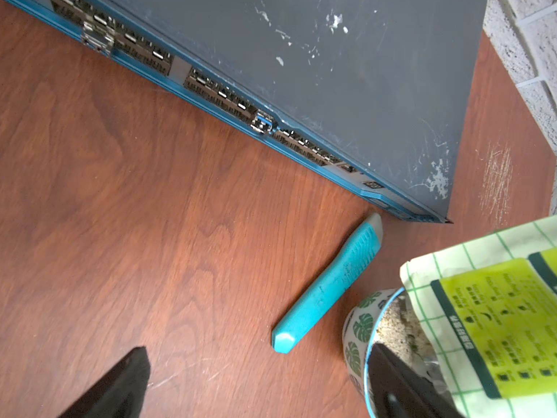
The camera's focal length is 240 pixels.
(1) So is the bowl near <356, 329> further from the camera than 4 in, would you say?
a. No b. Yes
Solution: b
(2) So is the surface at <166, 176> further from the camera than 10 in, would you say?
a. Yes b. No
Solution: b
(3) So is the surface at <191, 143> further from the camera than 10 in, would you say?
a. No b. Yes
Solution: a
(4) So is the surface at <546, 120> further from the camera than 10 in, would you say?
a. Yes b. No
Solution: a
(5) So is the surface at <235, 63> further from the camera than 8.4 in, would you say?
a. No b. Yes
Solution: a
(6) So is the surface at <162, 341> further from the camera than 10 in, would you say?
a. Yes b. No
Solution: b
